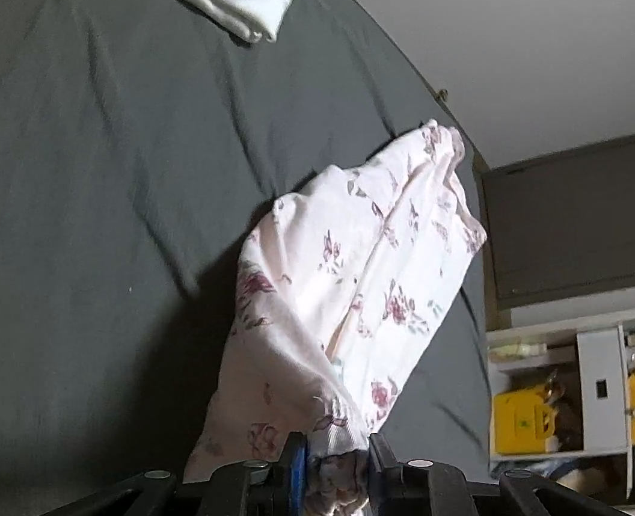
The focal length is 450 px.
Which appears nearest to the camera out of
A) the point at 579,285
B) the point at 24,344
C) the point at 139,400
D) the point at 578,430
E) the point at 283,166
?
the point at 24,344

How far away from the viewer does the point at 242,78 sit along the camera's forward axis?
0.306 meters

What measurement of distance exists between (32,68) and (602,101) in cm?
242.3

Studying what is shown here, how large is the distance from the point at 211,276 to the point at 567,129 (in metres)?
2.445

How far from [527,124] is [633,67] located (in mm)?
676

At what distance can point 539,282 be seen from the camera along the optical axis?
7.222ft

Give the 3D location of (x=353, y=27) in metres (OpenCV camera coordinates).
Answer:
(0.039, -0.275, 0.488)

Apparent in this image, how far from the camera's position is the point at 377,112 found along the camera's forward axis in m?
0.472

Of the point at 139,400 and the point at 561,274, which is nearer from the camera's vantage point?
the point at 139,400

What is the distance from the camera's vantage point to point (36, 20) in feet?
0.606

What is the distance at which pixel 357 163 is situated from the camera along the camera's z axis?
1.344 ft

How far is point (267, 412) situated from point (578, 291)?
2.325 meters

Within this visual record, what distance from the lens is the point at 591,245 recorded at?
2.083m

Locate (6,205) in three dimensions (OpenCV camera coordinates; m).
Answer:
(-0.134, -0.029, 0.163)

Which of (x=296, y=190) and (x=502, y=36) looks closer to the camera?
(x=296, y=190)

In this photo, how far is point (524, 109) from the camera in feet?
6.671

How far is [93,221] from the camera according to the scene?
0.197m
